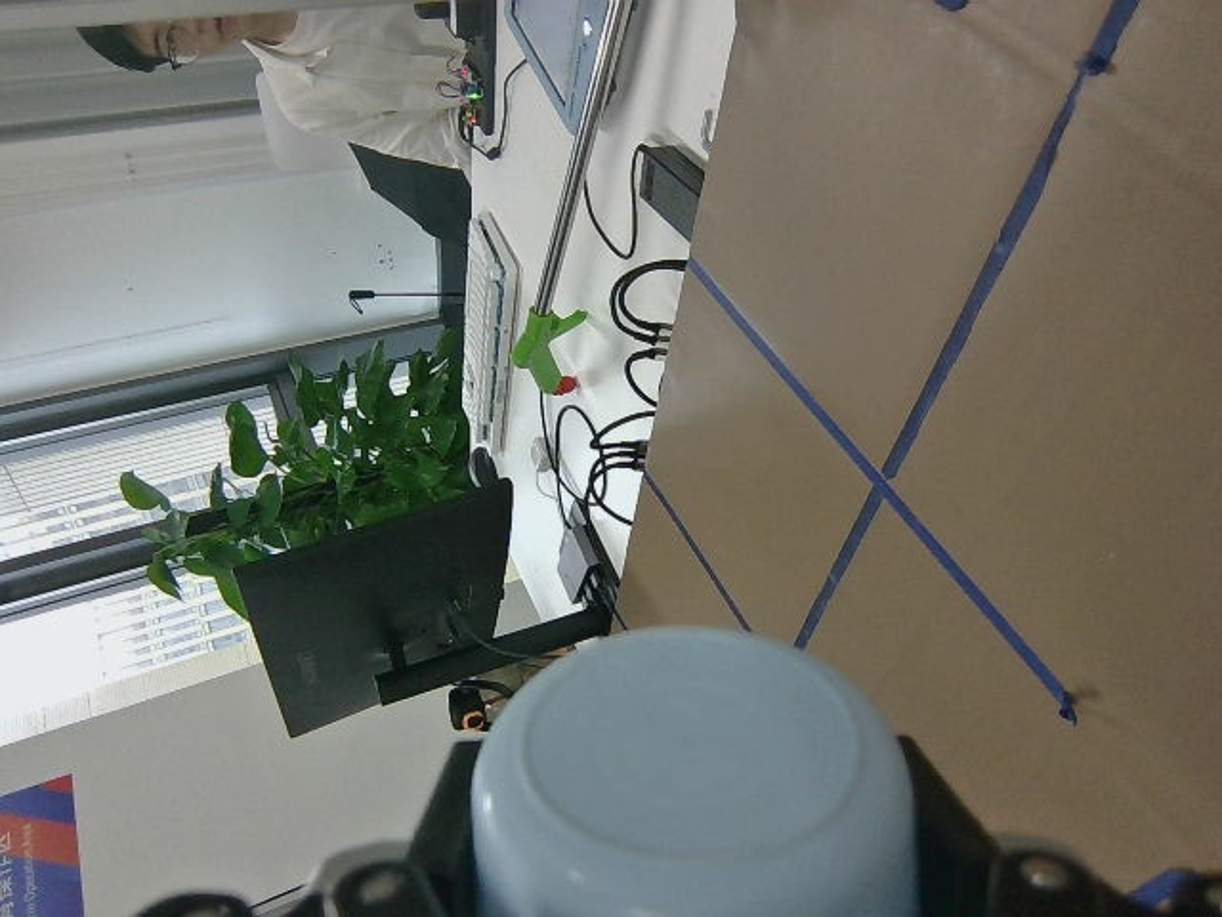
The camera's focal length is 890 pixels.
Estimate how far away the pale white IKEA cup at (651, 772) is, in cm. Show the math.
Real size ≈ 5.8 cm
Edge pixels: (476, 772), (905, 772)
Size in the image = 905 − 476 = 429 px
Distance from the camera = focal length × real size / size in the image = 890 × 5.8 / 429 = 12.0 cm
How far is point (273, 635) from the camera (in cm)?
103.9
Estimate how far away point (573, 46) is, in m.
0.84
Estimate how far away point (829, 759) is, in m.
0.12
